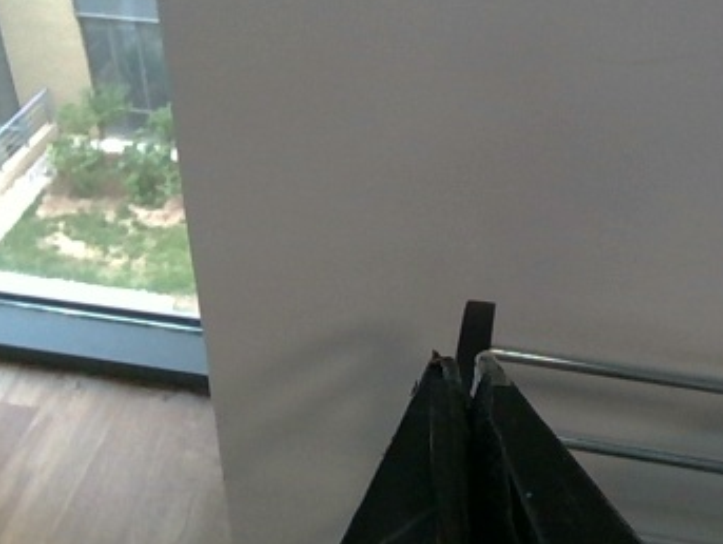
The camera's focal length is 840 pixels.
* **the spot at 125,467/the spot at 399,26 farther from lens:** The spot at 125,467.
* **the spot at 207,32/the spot at 76,403 farther from lens:** The spot at 76,403.
* **the spot at 41,460/the spot at 291,389 farther from lens:** The spot at 41,460.
* **the spot at 100,534 camera distance:** 1.030 meters.
